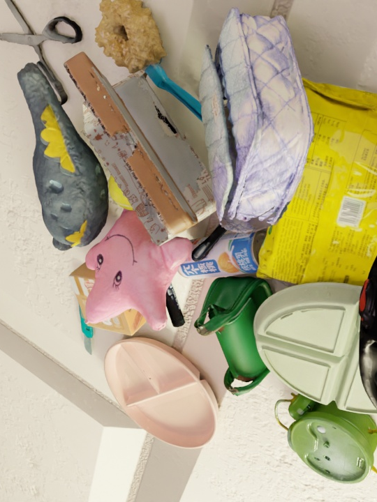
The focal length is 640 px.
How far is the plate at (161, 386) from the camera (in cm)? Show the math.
Endpoints: (114, 343), (211, 440)
Real size ≈ 22.8 cm
Size in pixels = √((211 - 114)² + (440 - 343)²) = 137 px
Depth = focal length × real size / size in pixels = 640 × 22.8 / 137 = 106.5 cm
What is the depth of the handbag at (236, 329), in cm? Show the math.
Endpoints: (237, 277), (232, 394)
Real size ≈ 15.0 cm
Size in pixels = √((237 - 232)² + (394 - 277)²) = 117 px
Depth = focal length × real size / size in pixels = 640 × 15.0 / 117 = 82.1 cm
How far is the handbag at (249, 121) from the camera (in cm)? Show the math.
Endpoints: (235, 8), (262, 229)
Real size ≈ 21.2 cm
Size in pixels = √((262 - 235)² + (229 - 8)²) = 223 px
Depth = focal length × real size / size in pixels = 640 × 21.2 / 223 = 60.8 cm
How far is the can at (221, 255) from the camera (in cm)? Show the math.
Endpoints: (180, 266), (258, 264)
Real size ≈ 10.0 cm
Size in pixels = √((258 - 180)² + (266 - 264)²) = 78 px
Depth = focal length × real size / size in pixels = 640 × 10.0 / 78 = 82.1 cm
